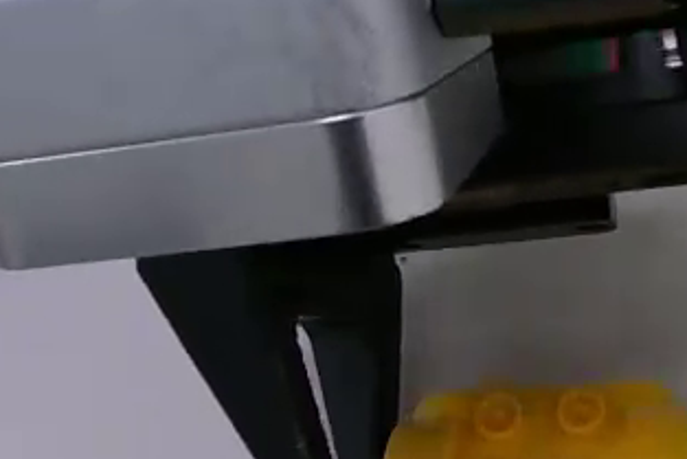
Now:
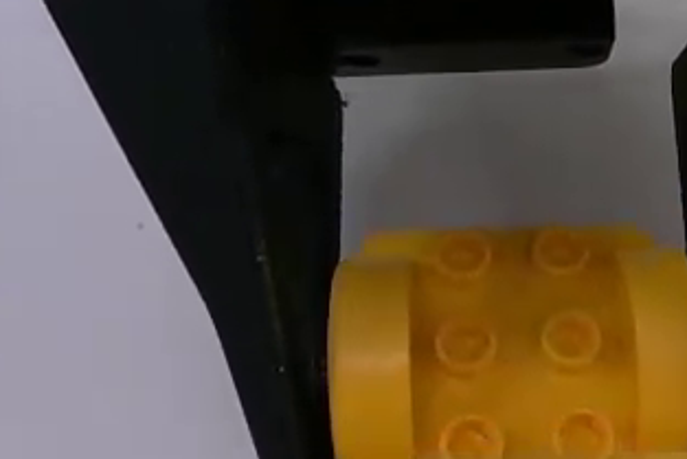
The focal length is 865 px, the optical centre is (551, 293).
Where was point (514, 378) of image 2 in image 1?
out of view
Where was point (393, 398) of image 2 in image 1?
out of view
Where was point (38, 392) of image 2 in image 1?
out of view
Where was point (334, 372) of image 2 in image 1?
out of view
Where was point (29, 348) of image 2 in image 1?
out of view
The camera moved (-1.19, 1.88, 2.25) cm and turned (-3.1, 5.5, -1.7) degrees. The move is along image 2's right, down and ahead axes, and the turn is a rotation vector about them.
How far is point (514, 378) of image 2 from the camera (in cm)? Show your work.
Same point in image 1: out of view, so can't triangulate
Depth ≈ 12.2 cm
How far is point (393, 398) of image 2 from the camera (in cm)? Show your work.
Same point in image 1: out of view, so can't triangulate
Depth ≈ 11.5 cm
